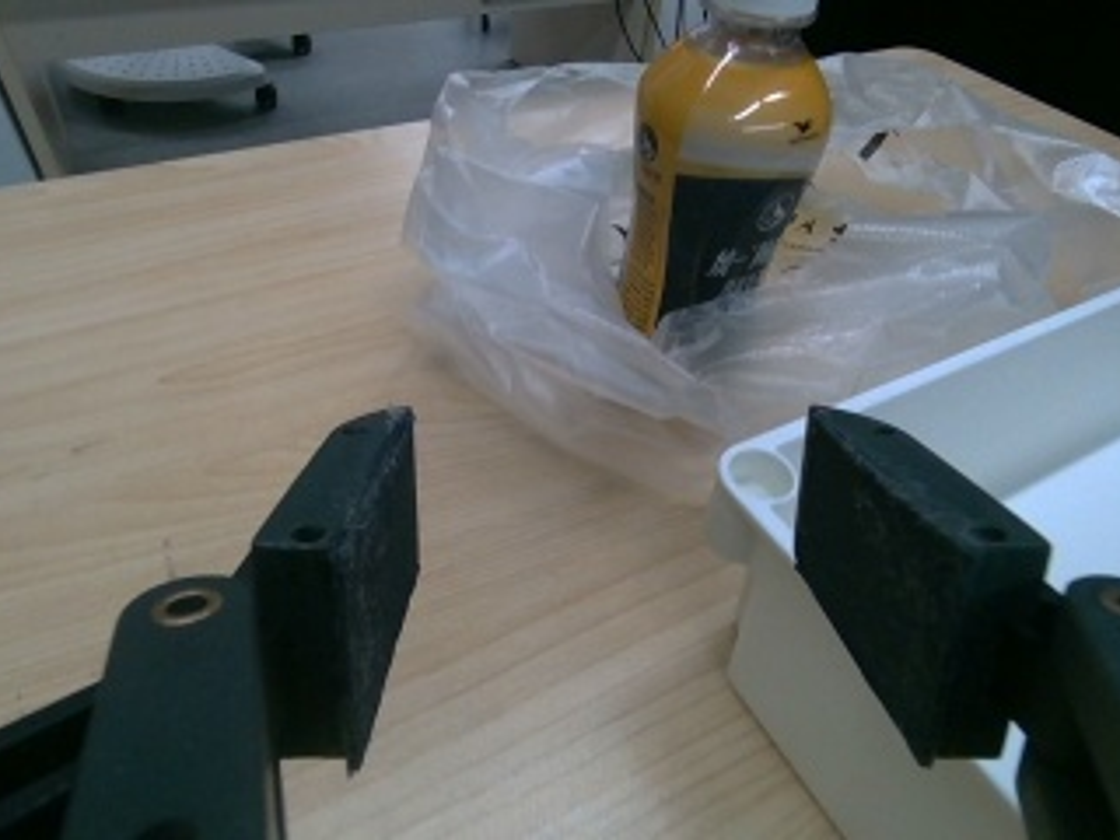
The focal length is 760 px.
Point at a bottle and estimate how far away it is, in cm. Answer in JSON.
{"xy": [733, 92], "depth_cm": 20.6}
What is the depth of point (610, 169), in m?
0.313
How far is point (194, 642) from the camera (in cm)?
6.1
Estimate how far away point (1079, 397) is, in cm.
26.9
